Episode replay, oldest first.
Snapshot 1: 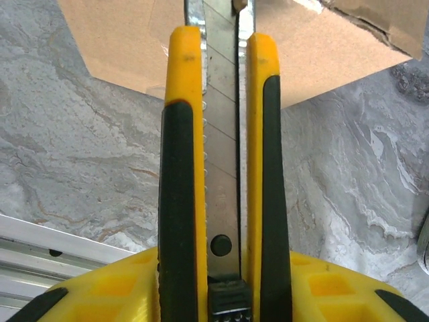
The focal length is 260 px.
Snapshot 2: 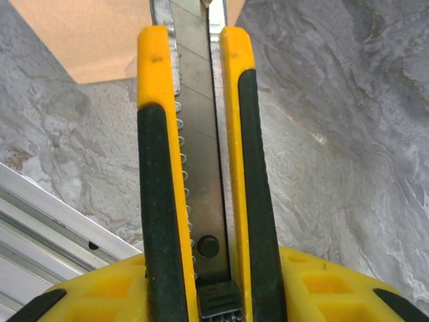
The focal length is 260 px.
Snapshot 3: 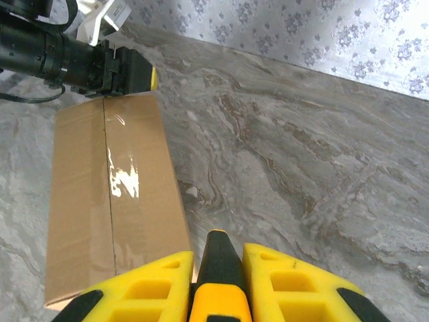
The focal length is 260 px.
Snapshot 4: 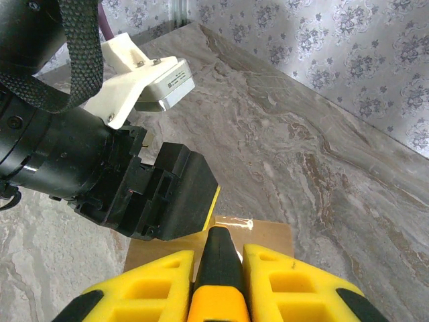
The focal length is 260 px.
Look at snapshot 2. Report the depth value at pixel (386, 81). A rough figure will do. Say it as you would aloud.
thirty centimetres

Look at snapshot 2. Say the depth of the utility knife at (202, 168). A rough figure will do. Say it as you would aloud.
seven centimetres

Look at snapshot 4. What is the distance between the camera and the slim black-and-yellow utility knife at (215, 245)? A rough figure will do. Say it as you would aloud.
nine centimetres

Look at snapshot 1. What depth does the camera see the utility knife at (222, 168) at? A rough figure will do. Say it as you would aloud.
seven centimetres

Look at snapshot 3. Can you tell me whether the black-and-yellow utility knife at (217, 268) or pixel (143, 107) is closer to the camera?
the black-and-yellow utility knife at (217, 268)

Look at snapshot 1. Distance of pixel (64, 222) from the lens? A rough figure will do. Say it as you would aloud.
twenty centimetres

